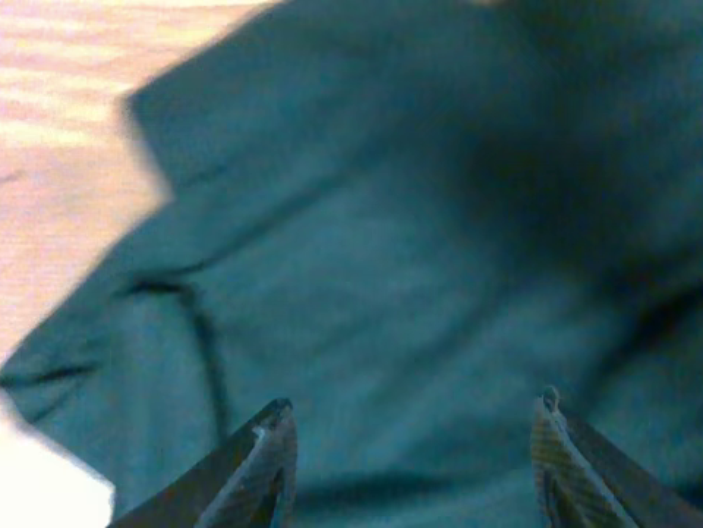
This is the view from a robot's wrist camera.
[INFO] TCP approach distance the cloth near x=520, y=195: 0.176 meters
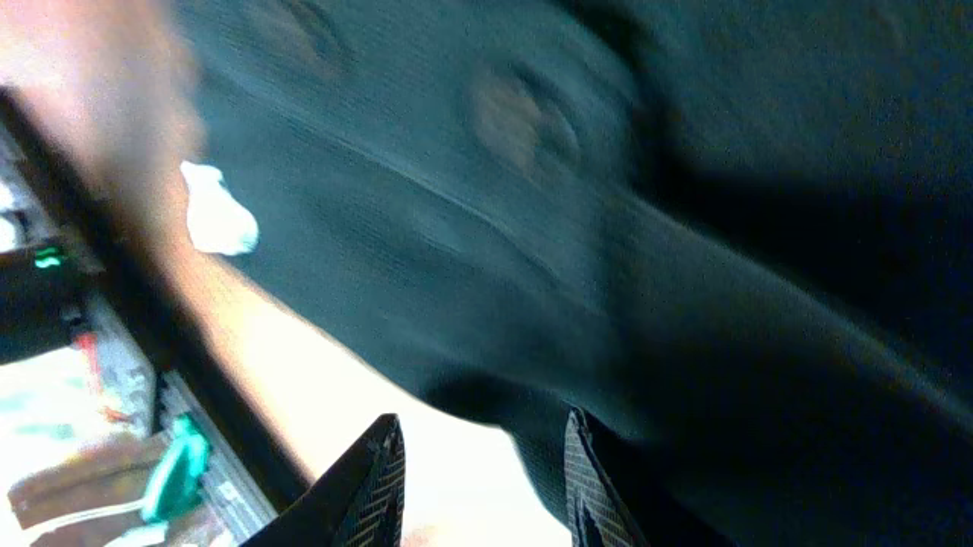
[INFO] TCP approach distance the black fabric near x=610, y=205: 0.032 meters
